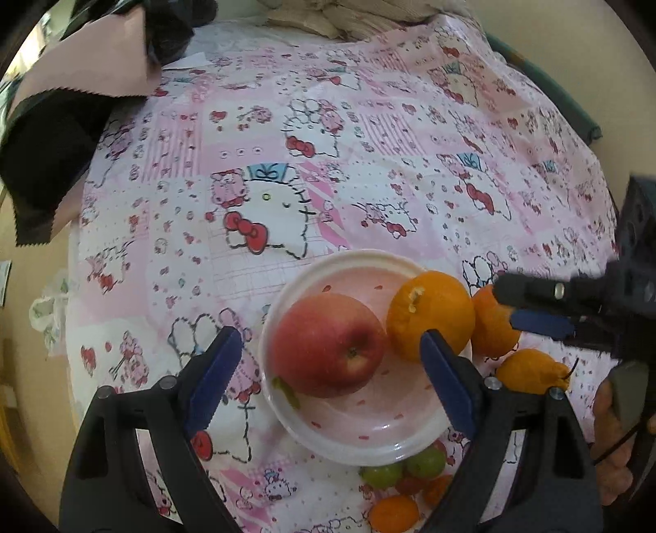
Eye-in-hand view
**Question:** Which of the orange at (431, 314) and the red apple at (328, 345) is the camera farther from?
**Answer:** The orange

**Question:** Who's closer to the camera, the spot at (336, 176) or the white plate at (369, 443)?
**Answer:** The white plate at (369, 443)

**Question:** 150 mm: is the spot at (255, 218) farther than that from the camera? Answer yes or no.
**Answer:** Yes

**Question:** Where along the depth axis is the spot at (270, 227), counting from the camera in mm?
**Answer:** Around 256 mm

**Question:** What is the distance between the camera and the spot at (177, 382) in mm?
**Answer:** Around 68 mm

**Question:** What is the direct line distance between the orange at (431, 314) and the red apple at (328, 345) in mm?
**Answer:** Around 85 mm

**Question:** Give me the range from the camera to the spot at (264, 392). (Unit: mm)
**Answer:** Around 173 mm

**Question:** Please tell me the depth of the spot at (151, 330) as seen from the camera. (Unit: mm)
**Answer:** Around 188 mm

